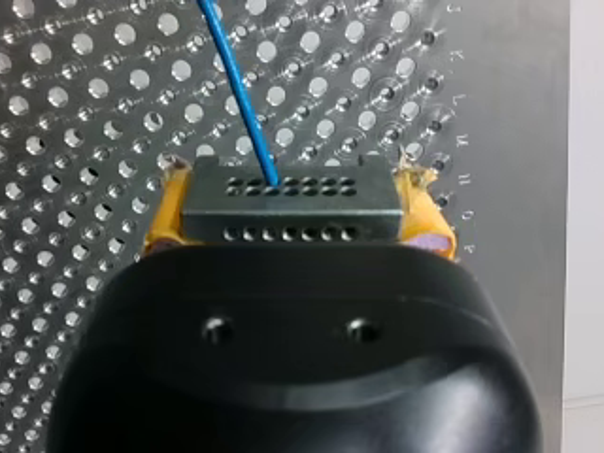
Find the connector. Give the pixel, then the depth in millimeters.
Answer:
(289, 221), 123 millimeters

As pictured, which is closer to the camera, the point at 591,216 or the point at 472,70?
the point at 472,70

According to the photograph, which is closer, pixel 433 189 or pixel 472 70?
pixel 472 70

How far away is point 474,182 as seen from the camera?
0.29 m

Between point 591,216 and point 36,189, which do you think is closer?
point 36,189

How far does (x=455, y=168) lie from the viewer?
28.5 centimetres

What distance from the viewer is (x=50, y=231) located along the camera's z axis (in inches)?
11.59

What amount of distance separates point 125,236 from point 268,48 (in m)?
0.12

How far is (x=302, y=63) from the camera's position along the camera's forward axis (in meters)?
0.26

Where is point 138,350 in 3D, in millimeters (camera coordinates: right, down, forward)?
(-21, 16, 72)

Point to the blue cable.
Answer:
(240,97)

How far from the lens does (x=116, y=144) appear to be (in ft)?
0.90

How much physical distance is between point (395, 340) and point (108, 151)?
0.774 feet

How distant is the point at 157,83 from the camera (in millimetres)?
262

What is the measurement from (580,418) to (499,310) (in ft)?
3.67

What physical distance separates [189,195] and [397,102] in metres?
0.17

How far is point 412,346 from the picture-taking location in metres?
0.07

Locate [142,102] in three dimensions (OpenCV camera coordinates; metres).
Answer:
(-0.076, -0.059, 0.266)

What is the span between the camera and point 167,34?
0.25m
